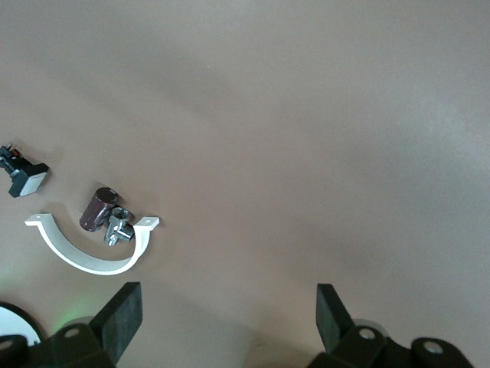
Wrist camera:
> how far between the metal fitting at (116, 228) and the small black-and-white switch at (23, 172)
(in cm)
approx. 13.5 centimetres
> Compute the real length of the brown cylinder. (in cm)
approx. 6.6 centimetres
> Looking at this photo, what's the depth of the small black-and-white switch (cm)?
approx. 37.8 centimetres
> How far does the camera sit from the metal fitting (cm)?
approx. 40.3 centimetres
